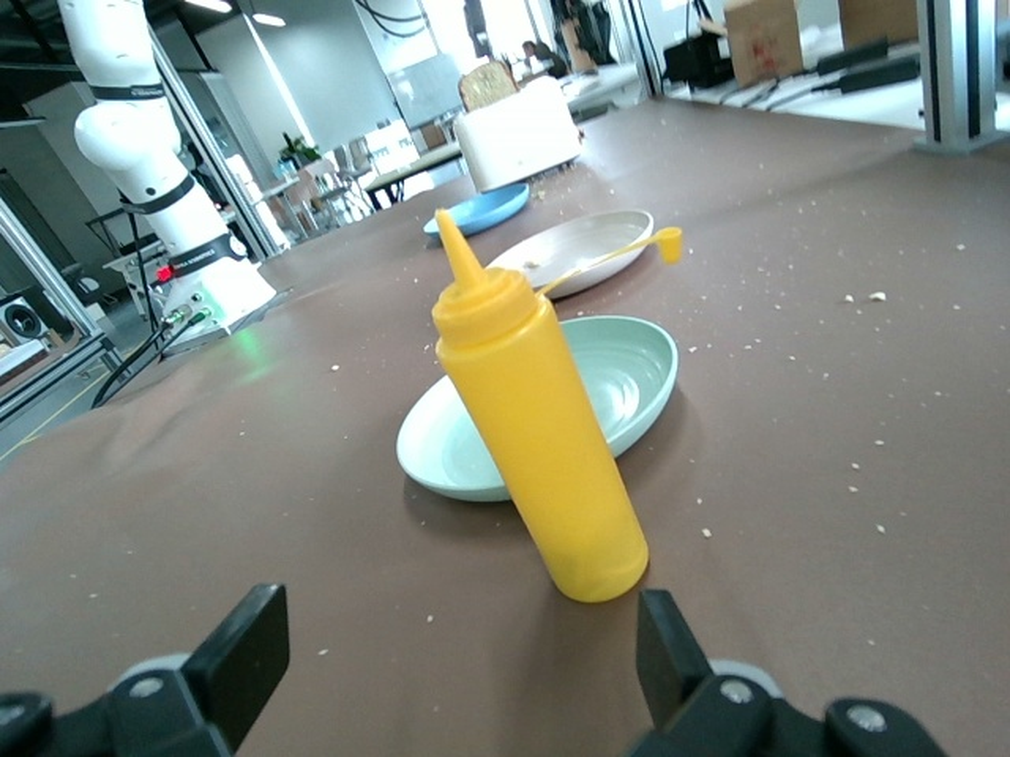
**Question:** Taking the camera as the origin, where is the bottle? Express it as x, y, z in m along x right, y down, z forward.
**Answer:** [-0.002, -0.011, 0.215]

